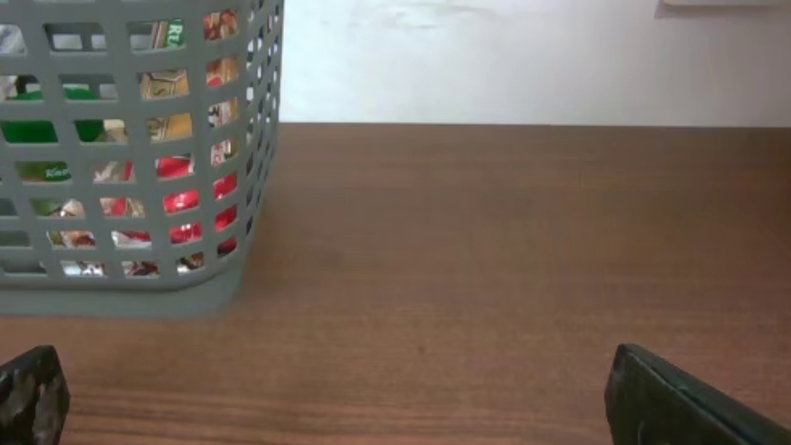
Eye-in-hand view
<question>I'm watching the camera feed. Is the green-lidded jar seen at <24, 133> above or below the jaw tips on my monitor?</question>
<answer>above</answer>
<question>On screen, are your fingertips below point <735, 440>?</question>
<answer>no</answer>
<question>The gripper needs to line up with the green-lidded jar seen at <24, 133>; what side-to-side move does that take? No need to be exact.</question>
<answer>left by 16 cm</answer>
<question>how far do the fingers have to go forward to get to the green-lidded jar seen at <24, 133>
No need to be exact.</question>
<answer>18 cm</answer>
